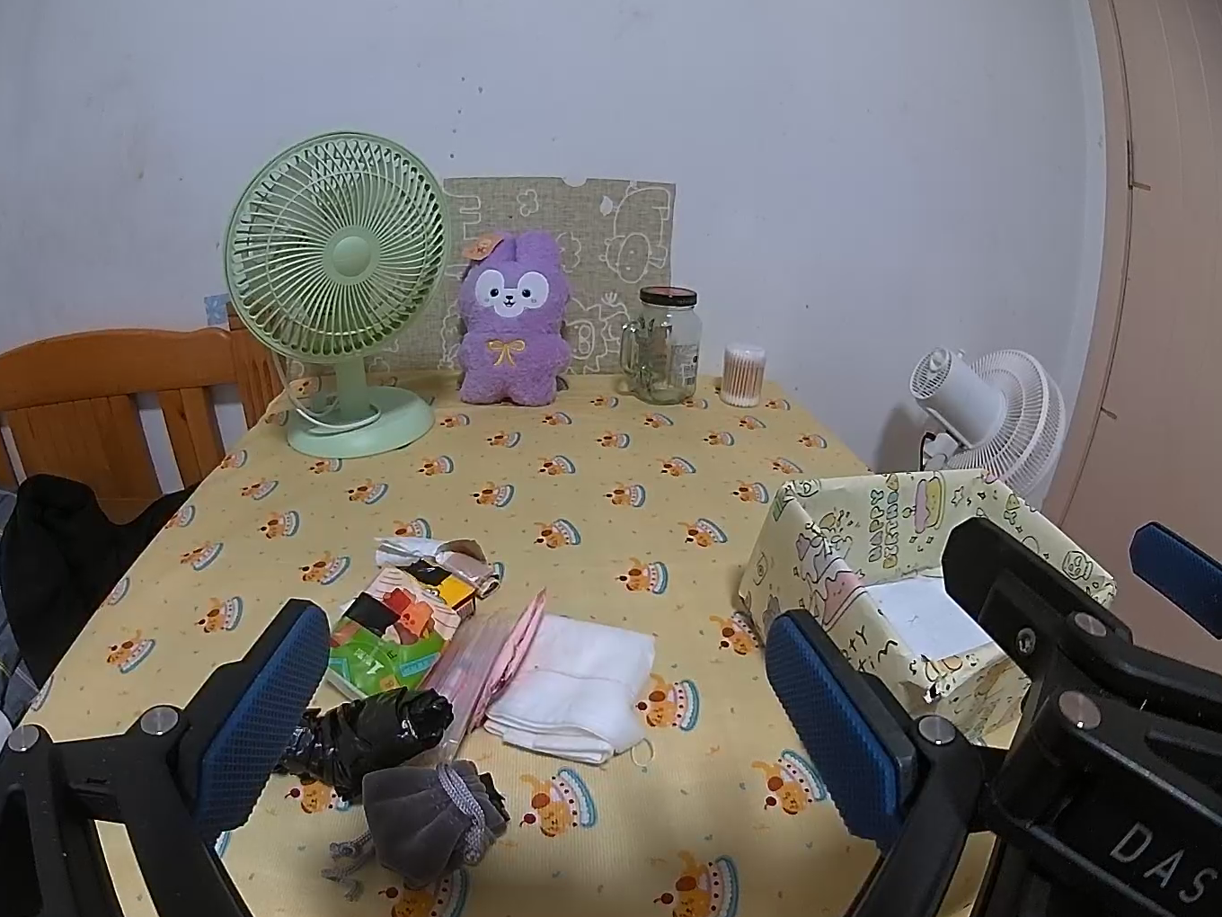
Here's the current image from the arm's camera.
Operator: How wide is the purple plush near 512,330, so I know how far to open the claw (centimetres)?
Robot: 13.2 cm.
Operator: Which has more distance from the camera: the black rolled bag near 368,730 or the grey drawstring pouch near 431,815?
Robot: The black rolled bag.
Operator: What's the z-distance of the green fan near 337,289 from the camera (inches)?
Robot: 17.6 in.
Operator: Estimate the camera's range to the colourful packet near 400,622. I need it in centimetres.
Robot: 28.3 cm.
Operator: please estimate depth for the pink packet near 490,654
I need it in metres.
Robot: 0.285 m.
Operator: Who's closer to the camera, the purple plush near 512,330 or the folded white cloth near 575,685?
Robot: The folded white cloth.
